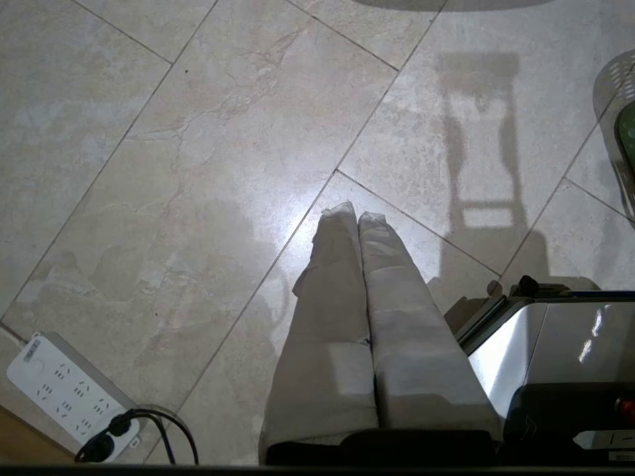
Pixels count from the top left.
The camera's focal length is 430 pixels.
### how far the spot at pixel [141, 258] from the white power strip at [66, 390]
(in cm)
The segment joining the spot at pixel [141, 258] and the white power strip at [66, 390] has a length of 24.0cm.

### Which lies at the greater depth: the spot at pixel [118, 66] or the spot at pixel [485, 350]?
Seen from the camera, of the spot at pixel [118, 66] and the spot at pixel [485, 350] the further one is the spot at pixel [118, 66].

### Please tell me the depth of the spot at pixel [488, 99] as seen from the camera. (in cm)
The spot at pixel [488, 99] sits 73.8cm from the camera.

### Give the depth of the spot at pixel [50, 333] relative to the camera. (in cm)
The spot at pixel [50, 333] lies at roughly 70.5cm from the camera.

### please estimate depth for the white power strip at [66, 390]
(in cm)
The estimated depth of the white power strip at [66, 390] from the camera is 67.8cm.

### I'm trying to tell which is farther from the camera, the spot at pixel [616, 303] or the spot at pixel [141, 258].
Of the spot at pixel [616, 303] and the spot at pixel [141, 258], the one farther from the camera is the spot at pixel [141, 258].

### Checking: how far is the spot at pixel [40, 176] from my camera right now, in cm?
In camera coordinates, the spot at pixel [40, 176] has a depth of 71.9cm.

